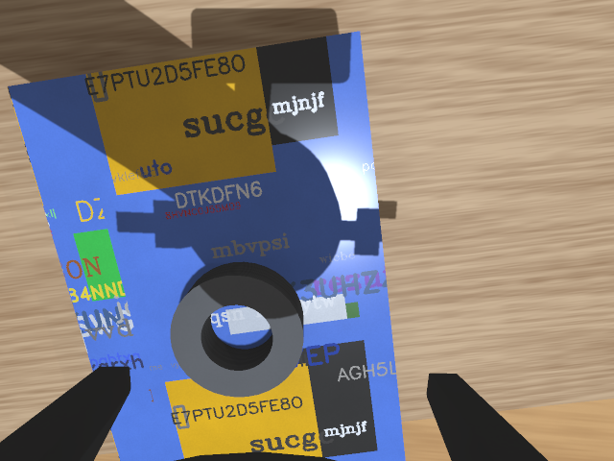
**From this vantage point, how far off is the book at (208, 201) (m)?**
Approx. 0.181 metres

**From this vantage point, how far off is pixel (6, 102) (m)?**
Approx. 0.203 metres

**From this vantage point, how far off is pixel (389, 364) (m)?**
Approx. 0.201 metres

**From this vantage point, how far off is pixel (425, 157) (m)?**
Approx. 0.211 metres

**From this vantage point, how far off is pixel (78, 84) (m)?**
Approx. 0.170 metres

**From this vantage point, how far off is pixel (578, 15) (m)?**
Approx. 0.195 metres

